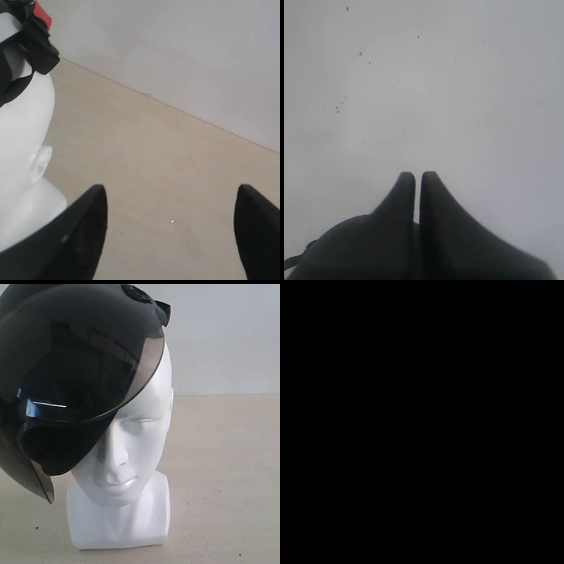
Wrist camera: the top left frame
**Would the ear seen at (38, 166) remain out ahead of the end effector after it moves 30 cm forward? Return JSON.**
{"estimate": false}

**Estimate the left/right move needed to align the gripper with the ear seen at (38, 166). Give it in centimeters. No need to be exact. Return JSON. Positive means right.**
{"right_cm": -14}

